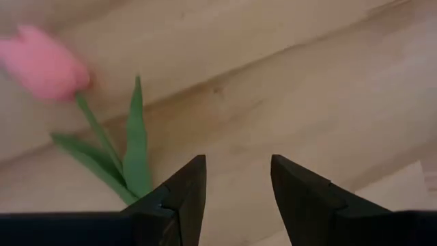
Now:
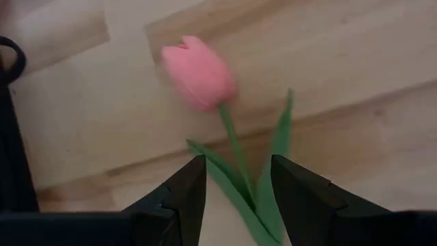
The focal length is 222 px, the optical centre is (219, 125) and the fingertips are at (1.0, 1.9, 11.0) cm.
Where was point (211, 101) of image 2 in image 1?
[60, 92]
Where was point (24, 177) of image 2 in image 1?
out of view
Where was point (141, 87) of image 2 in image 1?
out of view
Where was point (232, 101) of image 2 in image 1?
[92, 90]
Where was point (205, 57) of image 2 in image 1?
[47, 49]
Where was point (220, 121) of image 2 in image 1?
[79, 110]
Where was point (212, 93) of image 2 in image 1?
[59, 84]
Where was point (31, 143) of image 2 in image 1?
out of view
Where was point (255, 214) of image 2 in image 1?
[127, 189]
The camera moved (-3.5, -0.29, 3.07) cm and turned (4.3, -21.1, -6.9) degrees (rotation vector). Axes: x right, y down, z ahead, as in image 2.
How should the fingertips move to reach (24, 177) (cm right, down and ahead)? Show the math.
In image 1: out of view, so can't triangulate
Estimated depth ≈ 17.9 cm
Right of the camera ≈ -16.0 cm
Down from the camera ≈ 4.3 cm
From the fingertips = (right, down, depth) - fingertips = (-16.0, 4.3, 17.9) - (1.0, 1.9, 11.0) = (-17.0, 2.4, 6.9) cm
Between the fingers? no
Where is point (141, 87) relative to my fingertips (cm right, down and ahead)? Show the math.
In image 1: out of view, so can't triangulate
Estimated depth ≈ 16.7 cm
Right of the camera = (x - centre x) * depth / focal length = (141 - 219) * 16.7 / 222 = -5.9 cm
Down from the camera = (y - centre y) * depth / focal length = (87 - 125) * 16.7 / 222 = -2.9 cm
From the fingertips = (right, down, depth) - fingertips = (-5.9, -2.9, 16.7) - (1.0, 1.9, 11.0) = (-6.9, -4.8, 5.7) cm
Between the fingers? no
